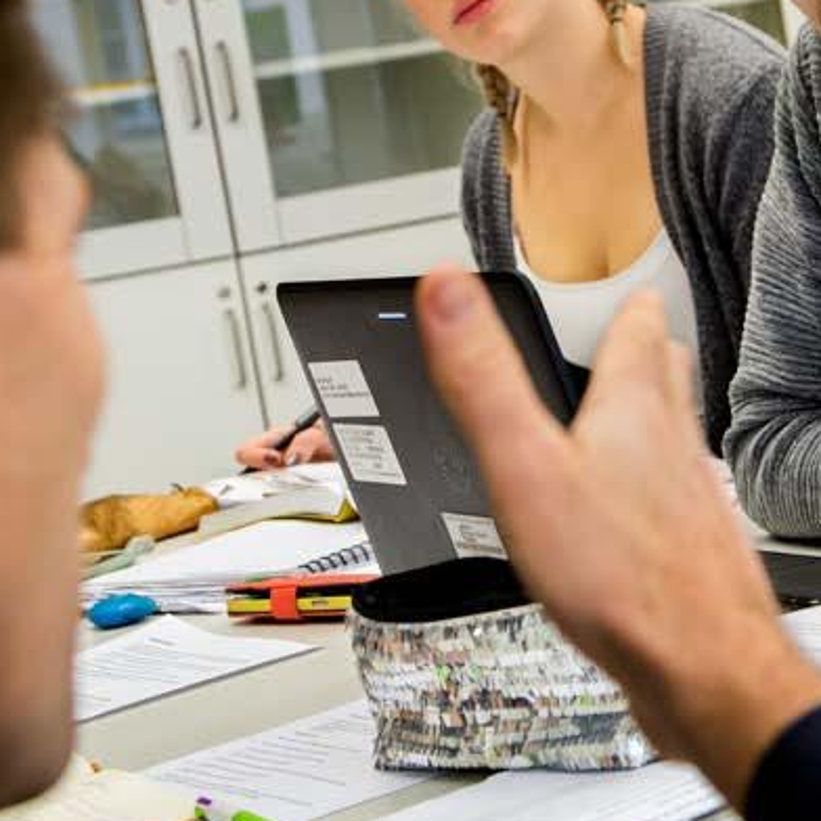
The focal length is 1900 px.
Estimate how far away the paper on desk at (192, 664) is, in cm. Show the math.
Opposite edges: (78, 716), (310, 644)
Real size ≈ 19.8 cm
Size in the image = √((310 − 78)² + (716 − 644)²) = 243 px
Distance = focal length × real size ÷ size in the image = 1900 × 19.8 ÷ 243 = 154.8 cm
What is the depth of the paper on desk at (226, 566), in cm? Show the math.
Opposite edges: (91, 602), (365, 534)
Real size ≈ 27.9 cm
Size in the image = √((365 − 91)² + (602 − 534)²) = 282 px
Distance = focal length × real size ÷ size in the image = 1900 × 27.9 ÷ 282 = 188.0 cm
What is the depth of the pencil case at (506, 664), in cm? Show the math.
Opposite edges: (374, 752), (654, 752)
Real size ≈ 15.7 cm
Size in the image = 654 − 374 = 280 px
Distance = focal length × real size ÷ size in the image = 1900 × 15.7 ÷ 280 = 106.5 cm
